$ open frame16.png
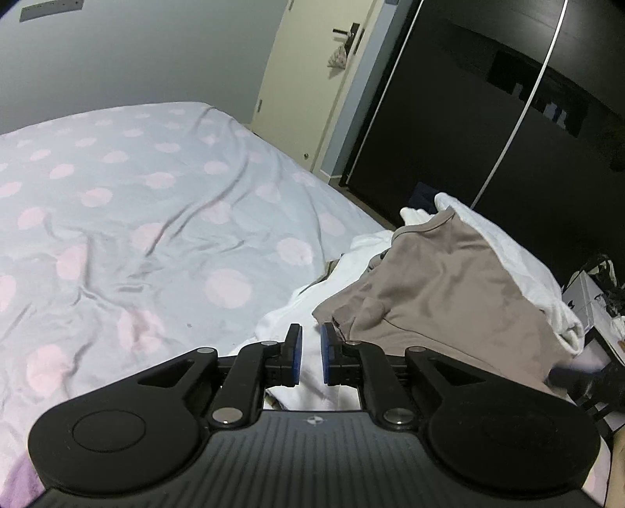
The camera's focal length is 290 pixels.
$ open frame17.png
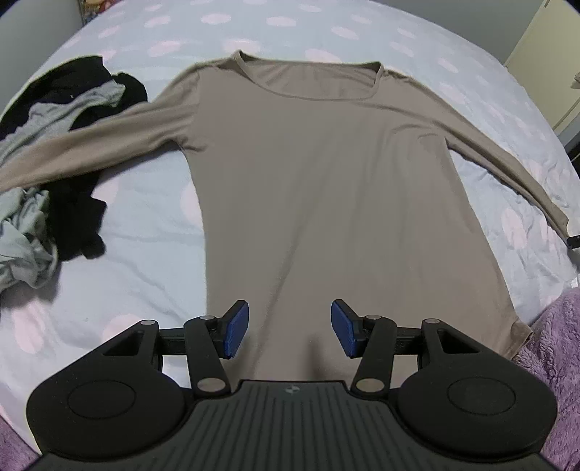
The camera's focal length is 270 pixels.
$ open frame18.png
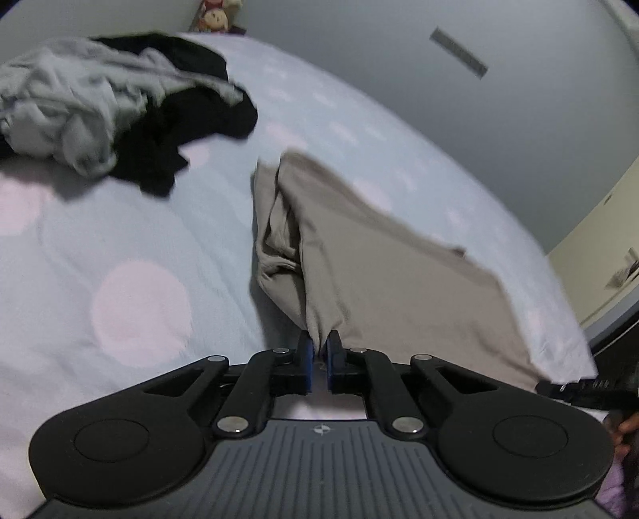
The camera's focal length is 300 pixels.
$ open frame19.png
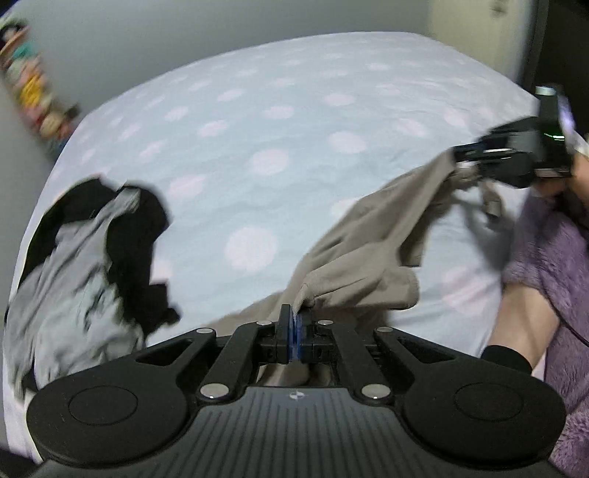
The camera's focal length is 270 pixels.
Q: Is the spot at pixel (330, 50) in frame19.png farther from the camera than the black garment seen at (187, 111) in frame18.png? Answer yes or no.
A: yes
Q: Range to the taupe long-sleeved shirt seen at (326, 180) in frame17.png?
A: 10.8in
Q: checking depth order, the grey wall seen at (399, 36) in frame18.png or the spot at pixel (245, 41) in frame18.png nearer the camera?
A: the spot at pixel (245, 41) in frame18.png
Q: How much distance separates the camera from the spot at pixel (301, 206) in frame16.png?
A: 24.9in
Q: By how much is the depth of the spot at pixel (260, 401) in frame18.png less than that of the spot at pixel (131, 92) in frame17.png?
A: 8.6in
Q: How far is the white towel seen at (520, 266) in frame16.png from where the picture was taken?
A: 14.0in
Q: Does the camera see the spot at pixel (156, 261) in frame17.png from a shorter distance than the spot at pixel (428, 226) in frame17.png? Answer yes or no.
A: yes
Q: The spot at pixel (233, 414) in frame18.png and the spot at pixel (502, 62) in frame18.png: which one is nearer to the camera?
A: the spot at pixel (233, 414) in frame18.png
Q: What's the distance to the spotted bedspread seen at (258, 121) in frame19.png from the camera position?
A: 19.3in
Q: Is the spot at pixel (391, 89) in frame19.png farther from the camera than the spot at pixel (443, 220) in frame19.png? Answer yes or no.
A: yes
